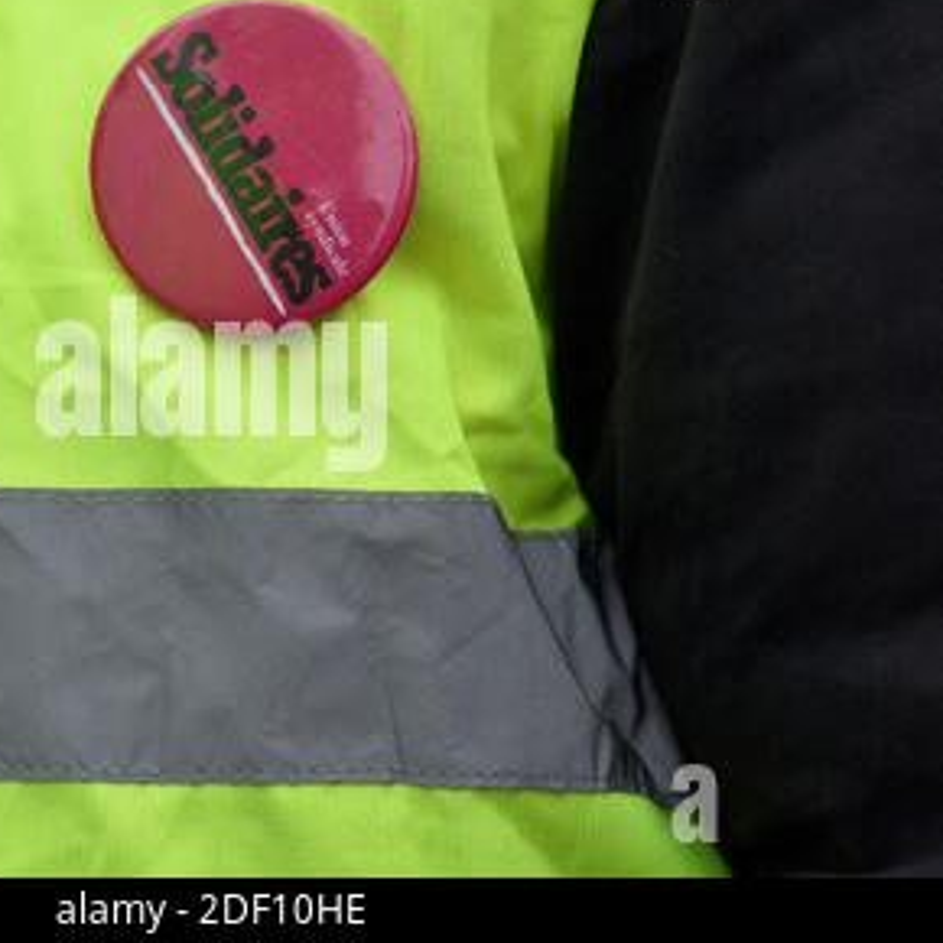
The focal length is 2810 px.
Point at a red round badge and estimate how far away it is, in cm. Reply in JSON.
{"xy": [255, 164], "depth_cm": 48.2}
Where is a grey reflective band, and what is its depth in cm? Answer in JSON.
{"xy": [138, 648], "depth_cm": 46.9}
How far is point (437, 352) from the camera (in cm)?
47.4
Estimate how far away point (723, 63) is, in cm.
45.2
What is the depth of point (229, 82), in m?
0.480
